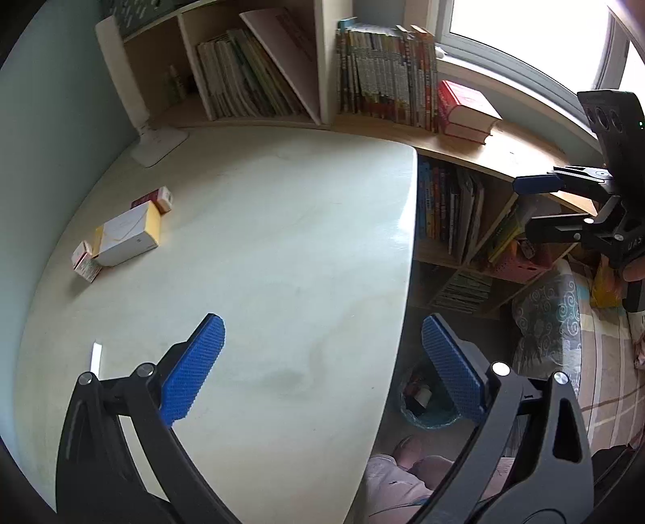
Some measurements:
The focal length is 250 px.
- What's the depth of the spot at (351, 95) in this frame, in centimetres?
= 41.2
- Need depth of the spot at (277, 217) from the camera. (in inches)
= 11.8
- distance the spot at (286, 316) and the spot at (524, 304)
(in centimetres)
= 94.1
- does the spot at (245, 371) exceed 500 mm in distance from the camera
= no
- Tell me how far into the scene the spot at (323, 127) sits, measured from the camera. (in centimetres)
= 41.1
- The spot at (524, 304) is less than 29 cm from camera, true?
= no
